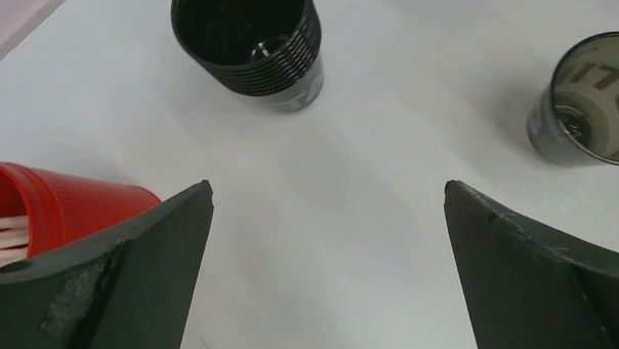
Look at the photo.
forward distance from fingertips along the gripper's pointing direction to the red cup at (67, 208) (inches):
1.9
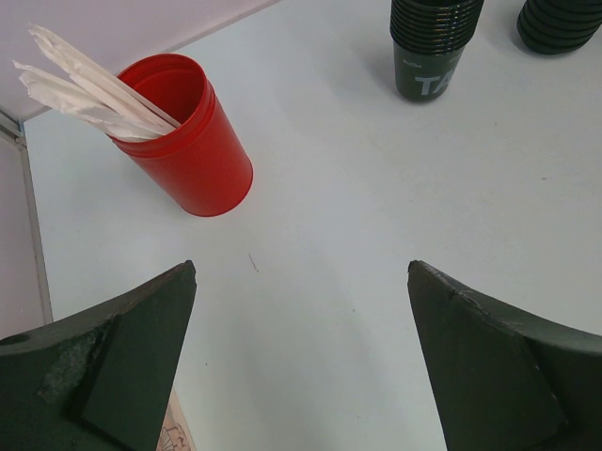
forward distance from fingertips along the gripper's pointing direction to the ribbed black cup at (431, 30) (inches):
11.5
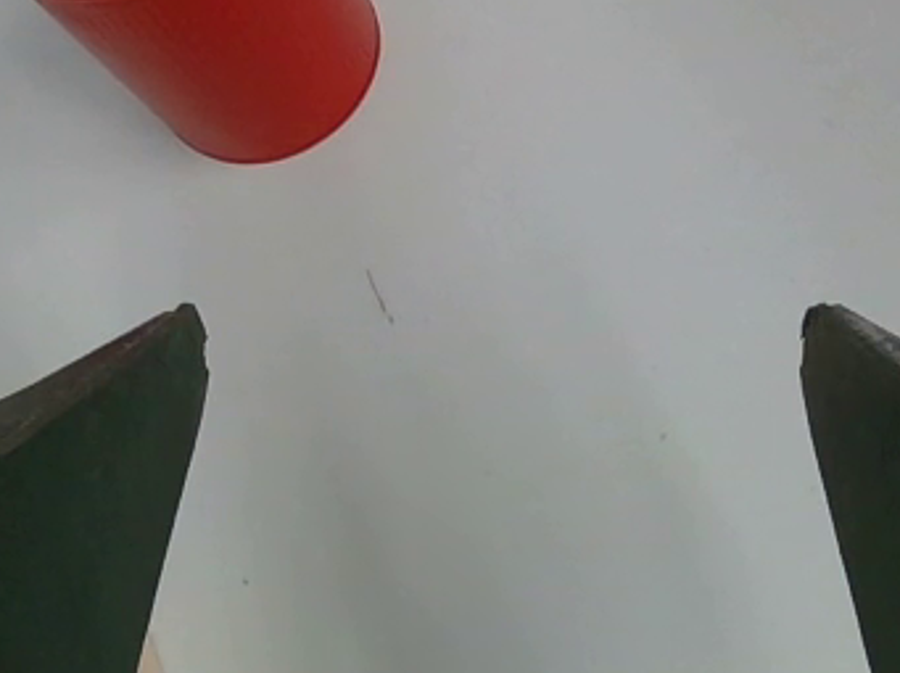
forward distance from fingertips along the gripper's pointing direction to the red cup at (228, 9) (inches):
7.6
